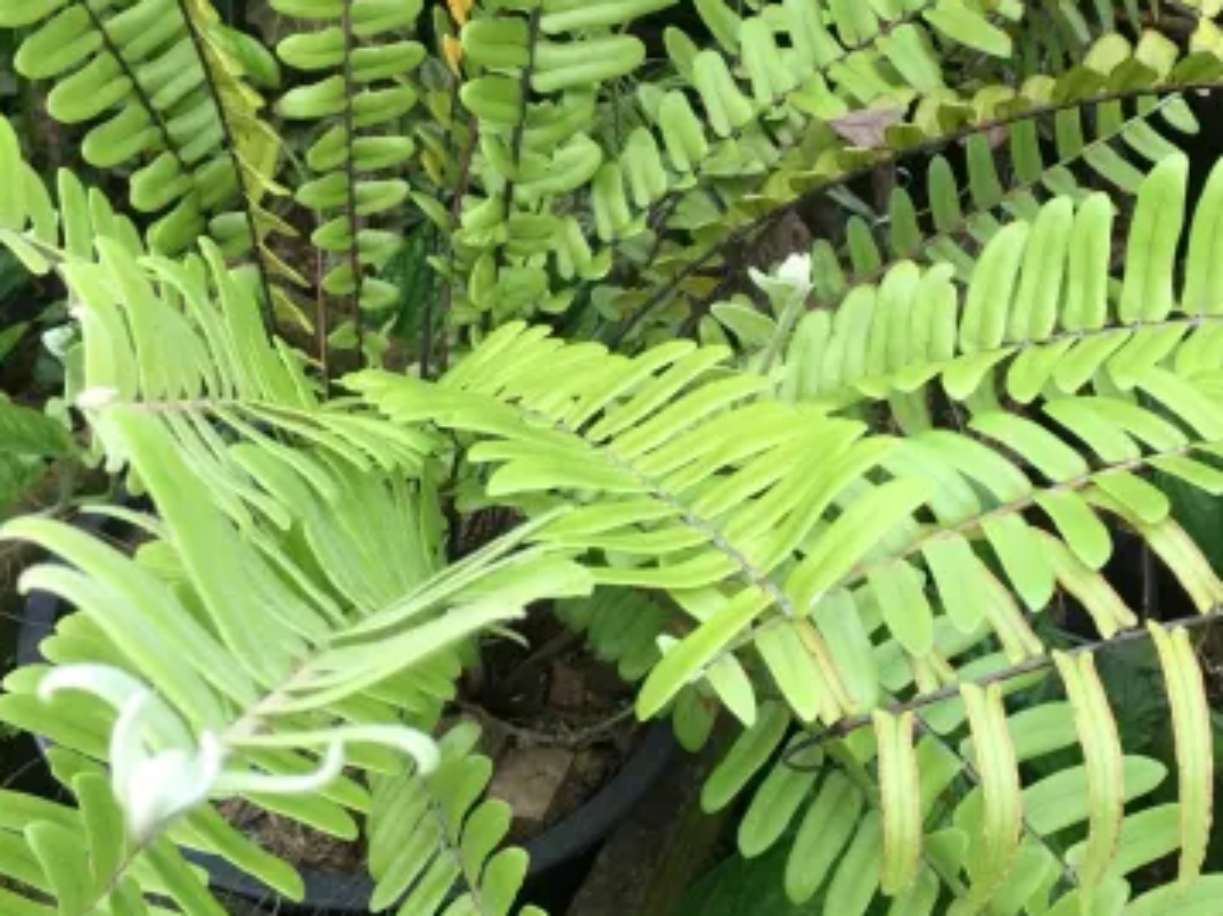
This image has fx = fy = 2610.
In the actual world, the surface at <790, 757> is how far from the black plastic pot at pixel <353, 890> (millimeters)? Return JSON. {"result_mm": 170}
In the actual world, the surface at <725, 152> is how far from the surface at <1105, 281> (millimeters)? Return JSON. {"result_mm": 198}
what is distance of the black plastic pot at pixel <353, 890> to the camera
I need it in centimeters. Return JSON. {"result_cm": 87.1}
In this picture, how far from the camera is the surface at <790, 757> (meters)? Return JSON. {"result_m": 0.797}
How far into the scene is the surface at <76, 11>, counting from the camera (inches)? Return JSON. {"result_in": 35.0}
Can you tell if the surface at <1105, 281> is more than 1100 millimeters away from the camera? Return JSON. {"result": false}
